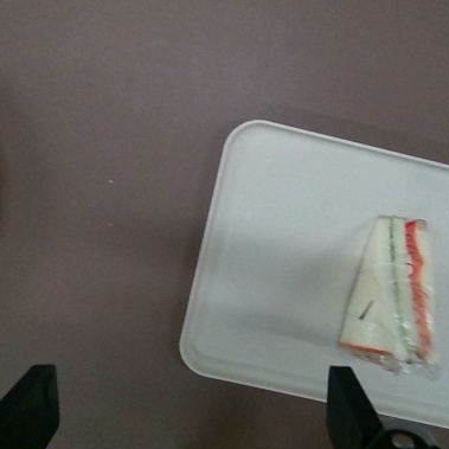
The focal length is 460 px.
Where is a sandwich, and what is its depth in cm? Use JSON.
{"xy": [392, 296], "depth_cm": 45.6}
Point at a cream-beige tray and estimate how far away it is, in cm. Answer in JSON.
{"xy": [287, 218], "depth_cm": 46.0}
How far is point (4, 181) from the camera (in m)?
0.46
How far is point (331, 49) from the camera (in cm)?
43.5
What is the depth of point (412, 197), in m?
0.46
